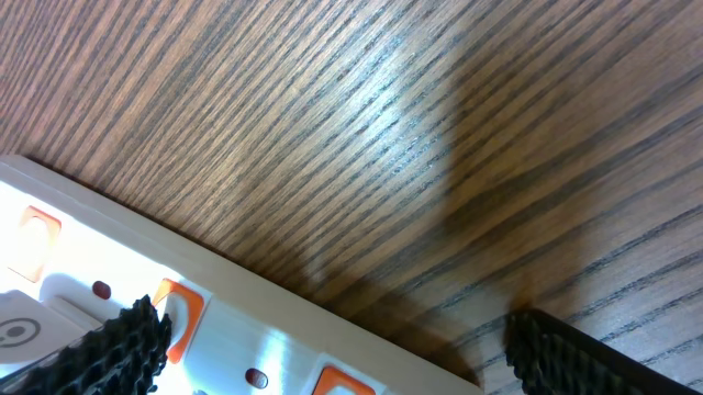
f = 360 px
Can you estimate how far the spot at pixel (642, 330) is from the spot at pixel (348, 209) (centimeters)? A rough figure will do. 8cm
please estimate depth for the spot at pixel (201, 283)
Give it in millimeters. 103mm
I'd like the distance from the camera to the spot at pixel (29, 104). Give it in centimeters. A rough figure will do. 13cm
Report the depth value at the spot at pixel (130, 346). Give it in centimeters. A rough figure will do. 8cm
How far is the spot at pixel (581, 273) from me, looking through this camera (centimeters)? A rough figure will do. 9cm
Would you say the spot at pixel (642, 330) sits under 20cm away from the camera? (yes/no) Yes
